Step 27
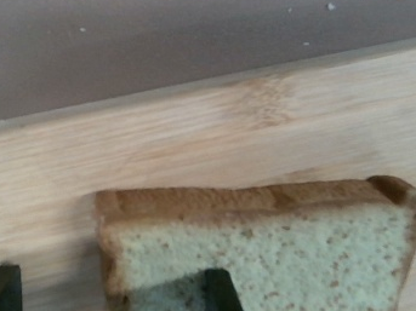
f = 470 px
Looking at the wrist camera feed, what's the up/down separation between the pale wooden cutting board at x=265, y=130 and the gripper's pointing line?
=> Nudge it 0.056 m up.
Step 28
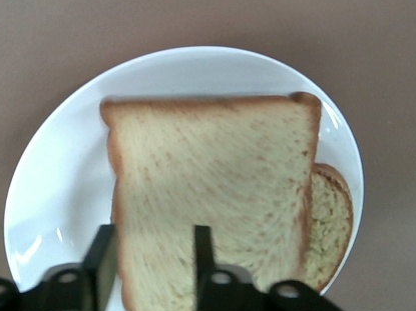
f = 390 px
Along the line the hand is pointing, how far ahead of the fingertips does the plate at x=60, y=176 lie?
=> Something like 0.059 m.
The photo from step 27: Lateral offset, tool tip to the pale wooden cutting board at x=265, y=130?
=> Approximately 0.051 m to the right.
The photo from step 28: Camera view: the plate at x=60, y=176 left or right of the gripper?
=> From what I can see, left.
